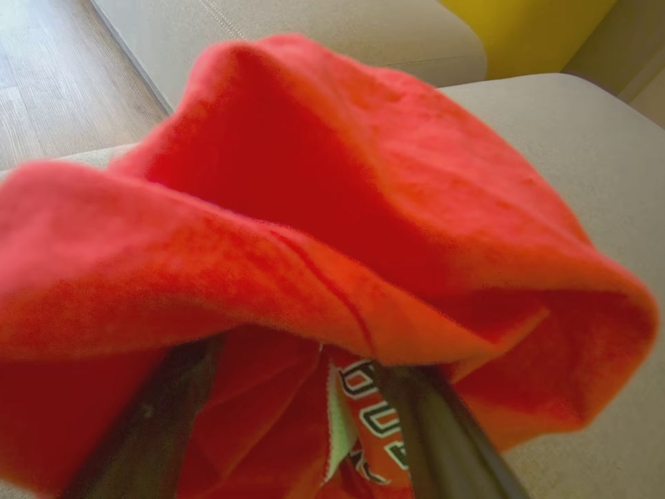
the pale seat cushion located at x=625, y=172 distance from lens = 46.6 cm
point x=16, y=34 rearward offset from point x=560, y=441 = 61.4 cm
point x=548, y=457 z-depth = 20.4 cm
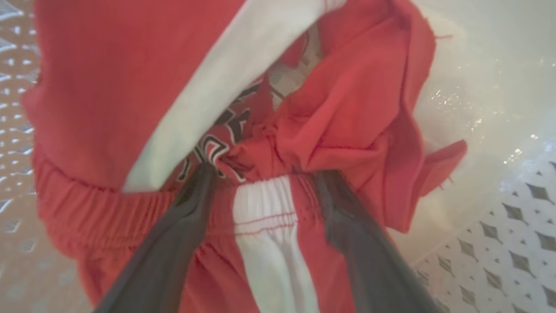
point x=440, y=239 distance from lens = 13.5 cm
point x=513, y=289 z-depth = 10.6 cm
